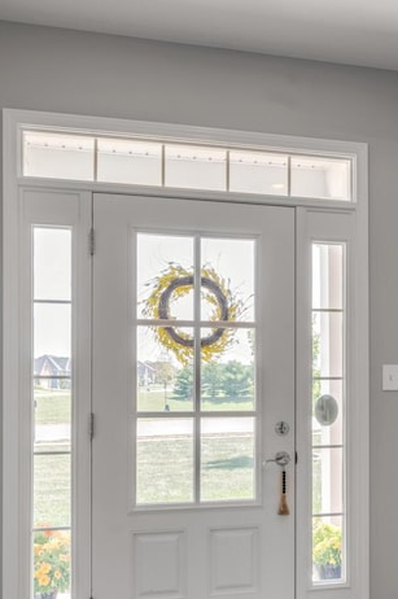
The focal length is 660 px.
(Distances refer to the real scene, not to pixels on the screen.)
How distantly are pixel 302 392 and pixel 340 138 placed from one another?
1227 mm

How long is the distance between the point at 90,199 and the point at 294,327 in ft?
3.53

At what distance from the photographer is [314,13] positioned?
2843 mm

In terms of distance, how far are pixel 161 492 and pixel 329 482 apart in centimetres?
81

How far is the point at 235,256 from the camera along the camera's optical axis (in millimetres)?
3090

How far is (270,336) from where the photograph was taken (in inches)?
120

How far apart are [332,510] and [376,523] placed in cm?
22

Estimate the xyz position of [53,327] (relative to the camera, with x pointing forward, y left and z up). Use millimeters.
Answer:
(2948, 621, -131)

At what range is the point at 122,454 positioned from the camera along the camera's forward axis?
290cm

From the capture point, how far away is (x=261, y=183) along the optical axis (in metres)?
3.17

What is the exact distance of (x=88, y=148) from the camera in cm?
308

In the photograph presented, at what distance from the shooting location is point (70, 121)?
9.90ft

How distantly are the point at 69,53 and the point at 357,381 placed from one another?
194 centimetres

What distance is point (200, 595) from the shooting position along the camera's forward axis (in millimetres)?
2873

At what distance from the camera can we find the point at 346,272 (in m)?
3.16

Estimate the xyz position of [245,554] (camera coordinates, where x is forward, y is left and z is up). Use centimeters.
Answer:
(293, -21, -117)

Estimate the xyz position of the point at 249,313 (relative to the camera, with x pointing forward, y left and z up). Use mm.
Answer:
(3063, -238, -70)

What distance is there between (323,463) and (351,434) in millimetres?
193
